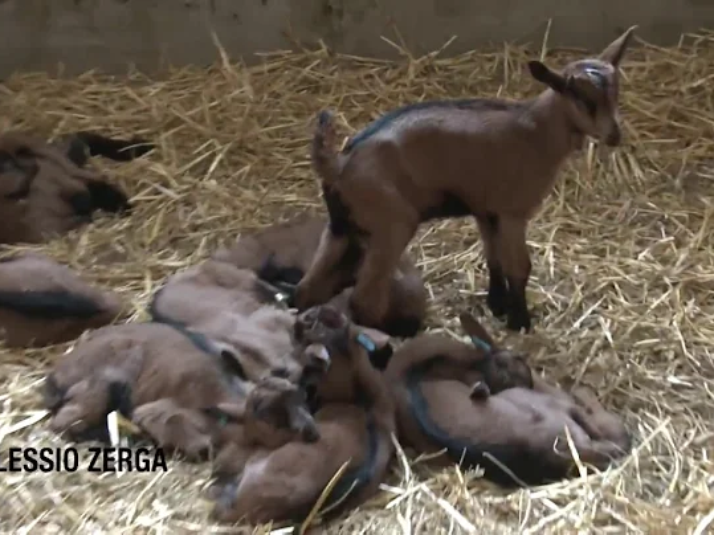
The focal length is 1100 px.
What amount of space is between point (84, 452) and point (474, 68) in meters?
2.64

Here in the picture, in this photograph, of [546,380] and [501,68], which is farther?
[501,68]

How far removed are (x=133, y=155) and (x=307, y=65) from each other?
0.90 metres

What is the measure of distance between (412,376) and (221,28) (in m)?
2.58

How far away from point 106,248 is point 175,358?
1124 mm

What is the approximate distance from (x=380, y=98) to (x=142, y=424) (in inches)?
86.3

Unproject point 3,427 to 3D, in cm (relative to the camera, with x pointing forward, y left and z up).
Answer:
(287, 92, -41)

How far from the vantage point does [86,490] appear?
2633 millimetres

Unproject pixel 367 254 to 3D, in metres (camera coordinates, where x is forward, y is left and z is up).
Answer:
(3.07, -0.03, 0.04)

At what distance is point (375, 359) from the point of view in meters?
2.86

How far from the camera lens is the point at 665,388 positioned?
2.99 m

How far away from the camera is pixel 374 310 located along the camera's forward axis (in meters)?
3.13

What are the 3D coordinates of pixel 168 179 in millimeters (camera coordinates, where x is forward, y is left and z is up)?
(4200, 715, 335)

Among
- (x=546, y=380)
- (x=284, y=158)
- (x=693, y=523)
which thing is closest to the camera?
(x=693, y=523)

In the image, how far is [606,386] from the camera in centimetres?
300

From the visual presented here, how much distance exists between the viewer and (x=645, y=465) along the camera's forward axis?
2673 mm

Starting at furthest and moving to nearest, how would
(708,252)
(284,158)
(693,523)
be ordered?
(284,158) → (708,252) → (693,523)

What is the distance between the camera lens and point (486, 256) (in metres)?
3.27

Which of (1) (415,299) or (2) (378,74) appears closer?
(1) (415,299)

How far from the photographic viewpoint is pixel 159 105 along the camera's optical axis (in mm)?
4666

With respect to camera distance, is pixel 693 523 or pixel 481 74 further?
pixel 481 74

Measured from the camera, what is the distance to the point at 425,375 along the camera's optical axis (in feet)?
9.26

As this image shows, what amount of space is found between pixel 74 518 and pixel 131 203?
178 cm
